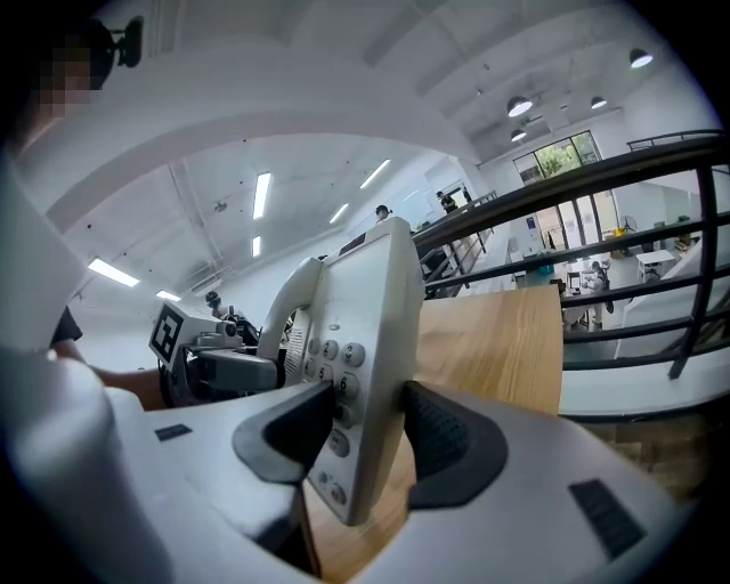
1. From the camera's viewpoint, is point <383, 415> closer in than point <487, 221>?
Yes
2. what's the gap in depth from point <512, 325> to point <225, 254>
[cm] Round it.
386 centimetres
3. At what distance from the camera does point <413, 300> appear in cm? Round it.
10 centimetres
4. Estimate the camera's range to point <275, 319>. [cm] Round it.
14 centimetres
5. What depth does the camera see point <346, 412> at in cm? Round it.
9 centimetres
